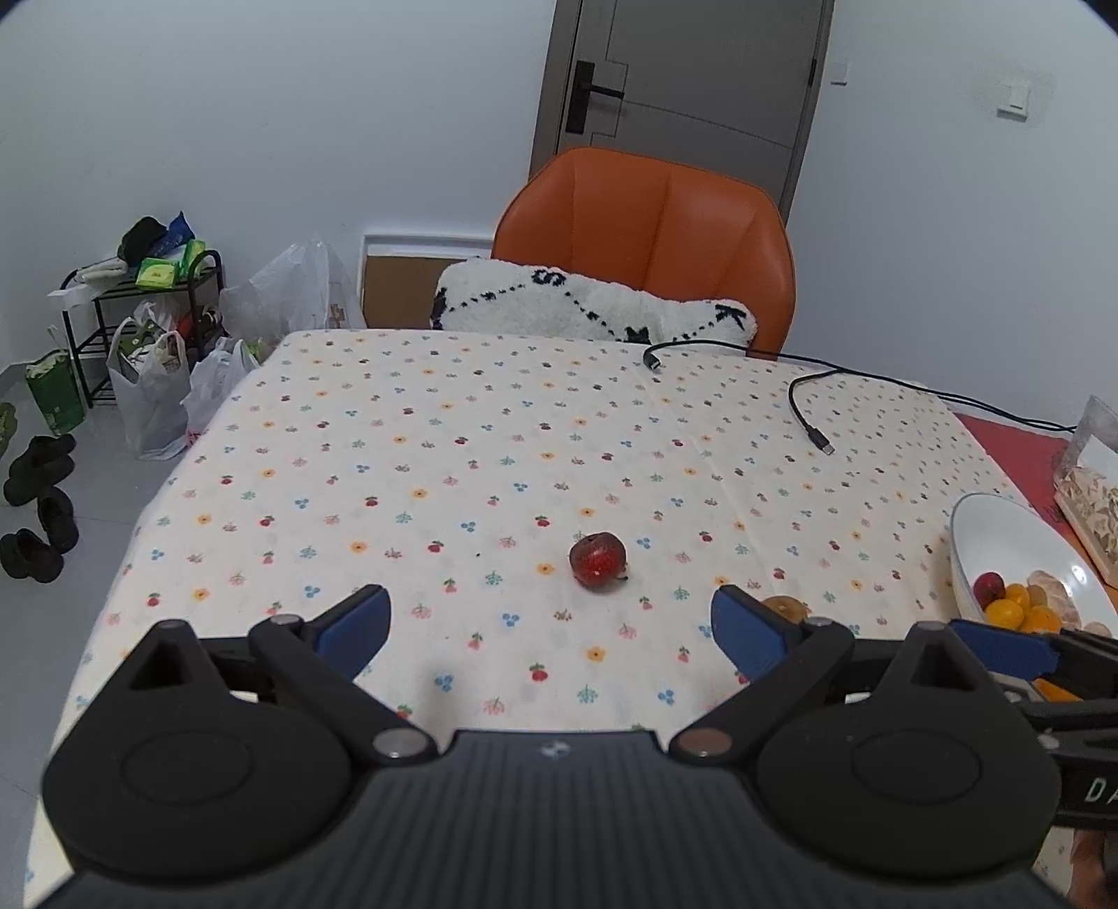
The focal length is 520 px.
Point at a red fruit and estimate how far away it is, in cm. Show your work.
Location: (599, 554)
Opposite edges: (572, 571), (624, 549)
Apparent span = sqrt((624 - 572)^2 + (571 - 549)^2) = 56 px
Physical span ≈ 2.5 cm
Distance from the camera = focal length * physical span / apparent span = 520 * 2.5 / 56 = 23.2 cm
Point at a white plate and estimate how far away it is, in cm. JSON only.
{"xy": [999, 535], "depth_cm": 28.1}
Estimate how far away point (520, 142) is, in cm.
134.6
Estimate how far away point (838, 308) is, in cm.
133.1
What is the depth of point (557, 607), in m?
0.23
